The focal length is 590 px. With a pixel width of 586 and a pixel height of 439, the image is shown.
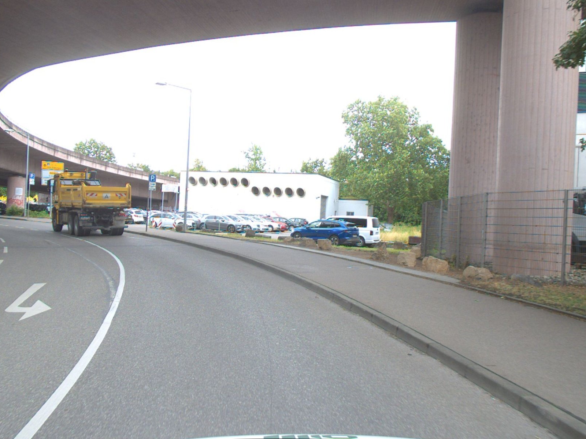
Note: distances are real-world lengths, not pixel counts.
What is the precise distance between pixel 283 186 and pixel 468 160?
54.4m

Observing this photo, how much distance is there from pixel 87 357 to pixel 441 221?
54.9ft

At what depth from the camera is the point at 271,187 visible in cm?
7545

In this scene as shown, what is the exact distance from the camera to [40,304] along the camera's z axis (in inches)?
379

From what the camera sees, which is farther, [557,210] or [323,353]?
[557,210]

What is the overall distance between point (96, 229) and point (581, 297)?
24.9 m

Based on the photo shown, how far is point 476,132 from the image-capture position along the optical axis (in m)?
21.0

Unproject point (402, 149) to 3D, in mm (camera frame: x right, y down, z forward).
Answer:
(14744, -8988, 80141)

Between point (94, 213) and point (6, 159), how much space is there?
40868mm

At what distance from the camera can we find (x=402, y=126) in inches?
3088

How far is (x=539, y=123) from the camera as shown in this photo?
51.2ft

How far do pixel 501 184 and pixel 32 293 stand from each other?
478 inches

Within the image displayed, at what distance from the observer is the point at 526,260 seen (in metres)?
15.6

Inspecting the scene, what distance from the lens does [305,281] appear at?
12.7 meters

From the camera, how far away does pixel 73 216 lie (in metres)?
32.4

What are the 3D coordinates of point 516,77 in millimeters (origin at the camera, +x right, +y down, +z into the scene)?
(6009, -3637, 15994)

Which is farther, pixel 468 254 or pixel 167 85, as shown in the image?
pixel 167 85

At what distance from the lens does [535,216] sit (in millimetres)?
15582

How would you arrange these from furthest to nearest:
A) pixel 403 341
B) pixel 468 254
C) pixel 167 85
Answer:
pixel 167 85
pixel 468 254
pixel 403 341

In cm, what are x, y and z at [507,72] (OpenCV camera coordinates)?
(588, -387, 1637)

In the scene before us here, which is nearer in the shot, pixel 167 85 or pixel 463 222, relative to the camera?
pixel 463 222

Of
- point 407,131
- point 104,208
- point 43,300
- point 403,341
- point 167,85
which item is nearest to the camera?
point 403,341

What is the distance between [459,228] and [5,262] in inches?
542
